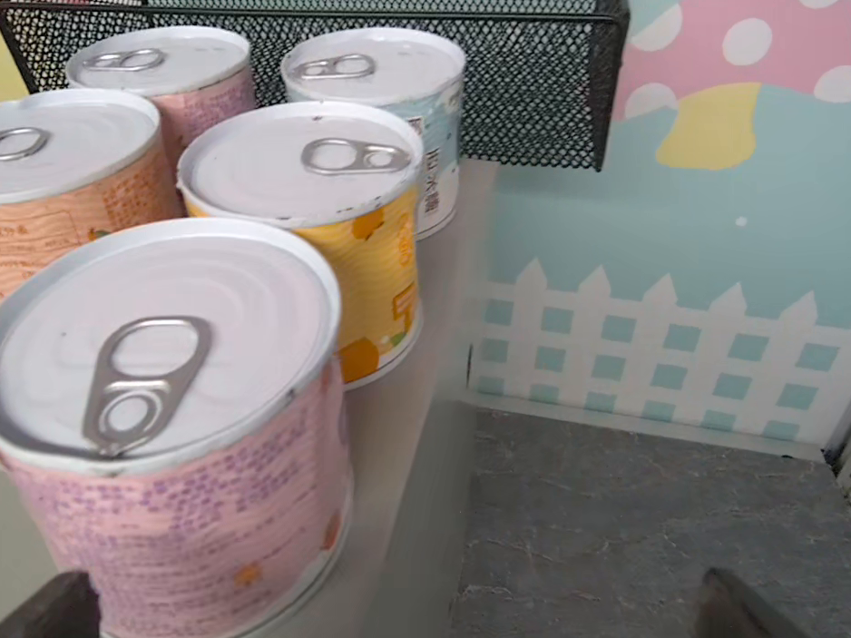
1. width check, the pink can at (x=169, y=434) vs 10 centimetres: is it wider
no
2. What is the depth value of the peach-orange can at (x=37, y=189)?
17.3 centimetres
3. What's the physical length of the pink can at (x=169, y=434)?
9.5 centimetres
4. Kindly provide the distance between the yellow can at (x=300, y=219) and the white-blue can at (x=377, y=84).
9.3 centimetres
